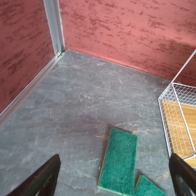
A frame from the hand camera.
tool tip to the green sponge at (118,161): 0.165 meters.
